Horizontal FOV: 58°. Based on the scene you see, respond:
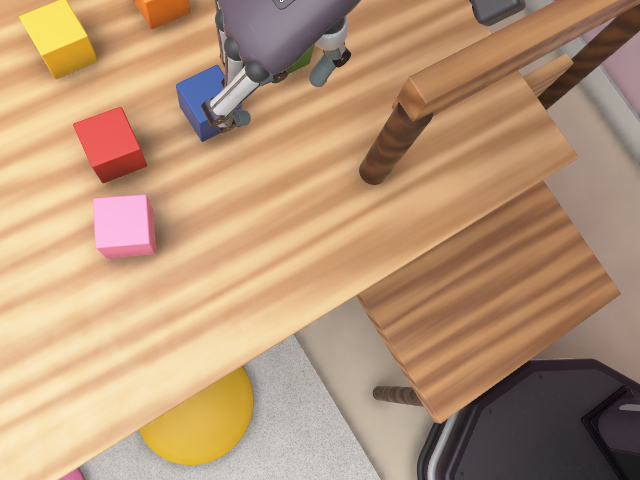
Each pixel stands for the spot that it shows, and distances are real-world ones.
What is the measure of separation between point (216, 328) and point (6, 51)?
0.414 m

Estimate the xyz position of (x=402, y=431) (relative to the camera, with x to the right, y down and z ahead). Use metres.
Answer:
(0.203, 0.472, 1.415)

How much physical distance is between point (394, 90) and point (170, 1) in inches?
11.68

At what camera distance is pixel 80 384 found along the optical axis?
1.997 feet

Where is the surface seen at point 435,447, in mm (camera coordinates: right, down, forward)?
(252, 454, 1255)

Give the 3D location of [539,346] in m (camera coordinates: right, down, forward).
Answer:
(0.400, 0.194, 1.045)

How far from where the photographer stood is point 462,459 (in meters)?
1.170

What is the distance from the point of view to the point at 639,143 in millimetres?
1661

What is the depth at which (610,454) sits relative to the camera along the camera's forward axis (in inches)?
47.44

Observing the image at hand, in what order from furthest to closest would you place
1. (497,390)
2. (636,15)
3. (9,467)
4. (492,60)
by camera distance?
(497,390)
(636,15)
(9,467)
(492,60)

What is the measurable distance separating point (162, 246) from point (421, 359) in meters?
0.540

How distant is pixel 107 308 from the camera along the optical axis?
2.070 feet

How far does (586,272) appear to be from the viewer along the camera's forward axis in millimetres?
1094

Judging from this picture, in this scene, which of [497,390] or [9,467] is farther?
[497,390]

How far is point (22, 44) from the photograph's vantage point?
27.03 inches

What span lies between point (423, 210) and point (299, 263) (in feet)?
0.560

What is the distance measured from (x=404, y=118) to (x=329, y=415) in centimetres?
98.9

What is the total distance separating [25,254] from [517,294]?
0.817 meters

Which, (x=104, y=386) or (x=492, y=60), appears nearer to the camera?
(x=492, y=60)

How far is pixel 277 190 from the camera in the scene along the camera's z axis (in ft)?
2.271

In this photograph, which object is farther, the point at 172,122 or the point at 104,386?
the point at 172,122

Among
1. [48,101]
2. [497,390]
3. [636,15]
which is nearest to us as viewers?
[48,101]

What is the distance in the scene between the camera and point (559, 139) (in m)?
0.769
